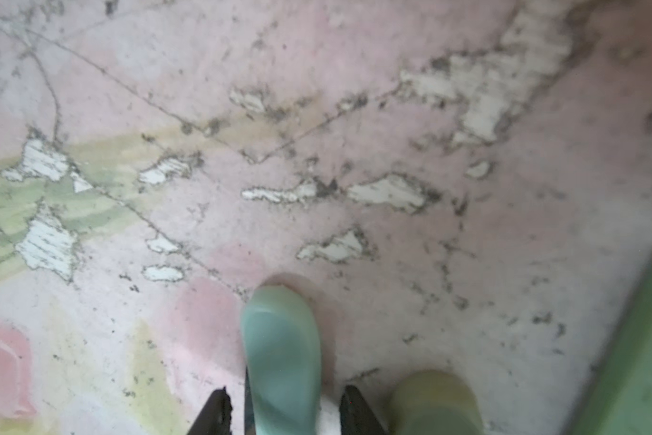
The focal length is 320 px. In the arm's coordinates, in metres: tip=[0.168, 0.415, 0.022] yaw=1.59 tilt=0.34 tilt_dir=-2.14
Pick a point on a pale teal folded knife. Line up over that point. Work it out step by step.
Pale teal folded knife: at (281, 340)
Where the gripper would land: (283, 406)
Error right in the image ≈ 0.000 m
Error up in the image ≈ 0.023 m
Image right, in the arm's axes = (cos(yaw), sin(yaw)) = (cos(1.59), sin(1.59)) = (-0.019, 1.000)
Image up, in the arm's axes = (-sin(yaw), cos(yaw)) = (-1.000, -0.019)
Move = error right · image right + error up · image up = 0.000 · (-0.019, 1.000) + 0.023 · (-1.000, -0.019) = (-0.023, 0.000) m
Goal = tip + move = (0.168, 0.415) + (-0.023, 0.000) = (0.145, 0.415) m
Length of the move = √((-0.023)² + 0.000²) = 0.023 m
Lined up to begin with (within 0.02 m)? 0.023 ≥ 0.02, so no
